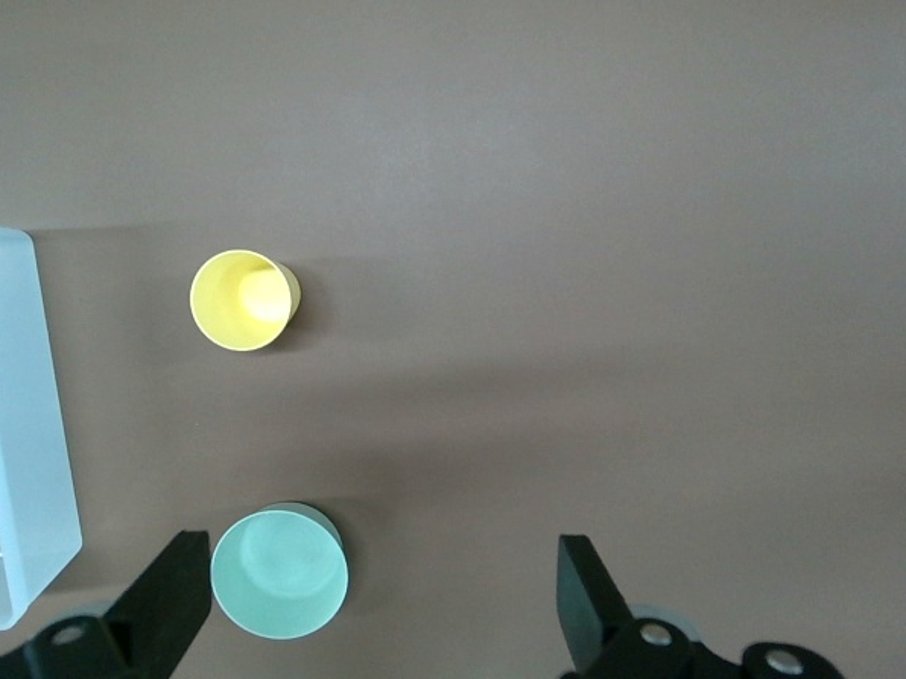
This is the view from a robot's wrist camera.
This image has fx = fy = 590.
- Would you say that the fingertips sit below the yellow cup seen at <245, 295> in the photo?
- Yes.
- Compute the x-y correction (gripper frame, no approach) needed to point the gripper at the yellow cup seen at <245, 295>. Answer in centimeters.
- Shift 14.4 cm left and 5.4 cm up.
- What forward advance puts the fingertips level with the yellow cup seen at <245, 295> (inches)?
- I'd say 13.7 in.
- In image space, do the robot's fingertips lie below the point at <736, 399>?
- Yes.
